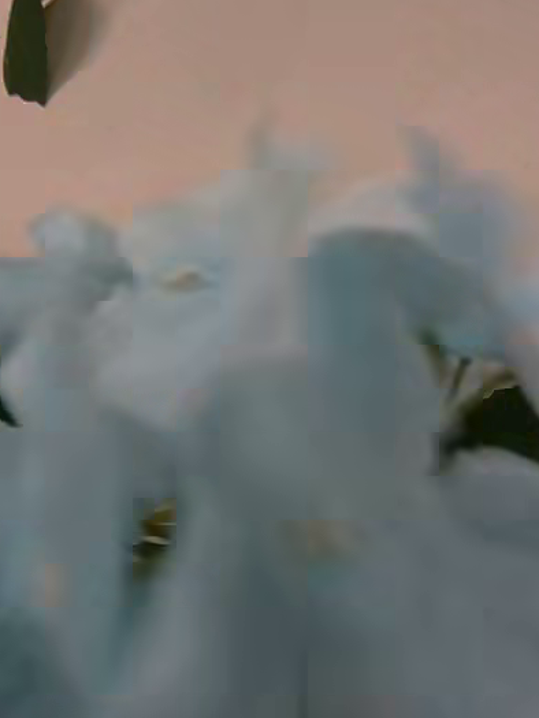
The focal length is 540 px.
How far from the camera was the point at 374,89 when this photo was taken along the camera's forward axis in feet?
0.635

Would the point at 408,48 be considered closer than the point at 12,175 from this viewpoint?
Yes

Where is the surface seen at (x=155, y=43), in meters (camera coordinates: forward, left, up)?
(0.272, 0.059, 0.163)

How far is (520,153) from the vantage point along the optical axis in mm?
159

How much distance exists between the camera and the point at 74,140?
27.6 cm

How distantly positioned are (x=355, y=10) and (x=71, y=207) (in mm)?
153

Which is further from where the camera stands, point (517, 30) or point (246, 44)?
point (246, 44)

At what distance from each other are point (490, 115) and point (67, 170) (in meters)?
0.201

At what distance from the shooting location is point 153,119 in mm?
250

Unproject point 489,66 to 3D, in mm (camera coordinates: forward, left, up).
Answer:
(174, -73, 98)

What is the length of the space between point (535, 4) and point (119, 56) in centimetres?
20.7

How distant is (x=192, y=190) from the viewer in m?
0.221

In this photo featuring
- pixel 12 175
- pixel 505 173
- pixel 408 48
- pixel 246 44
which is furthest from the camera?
pixel 12 175

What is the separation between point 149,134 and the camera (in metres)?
0.248

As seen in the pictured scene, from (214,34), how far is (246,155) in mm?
84

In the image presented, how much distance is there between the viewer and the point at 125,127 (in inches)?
10.19

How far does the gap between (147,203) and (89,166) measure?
0.053m

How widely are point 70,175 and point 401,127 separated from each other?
16.9 cm

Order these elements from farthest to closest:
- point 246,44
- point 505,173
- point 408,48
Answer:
point 246,44 → point 408,48 → point 505,173

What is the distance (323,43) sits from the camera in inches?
8.43

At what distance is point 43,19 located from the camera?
29.1 cm

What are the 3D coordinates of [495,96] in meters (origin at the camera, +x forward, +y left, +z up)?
(0.169, -0.073, 0.085)
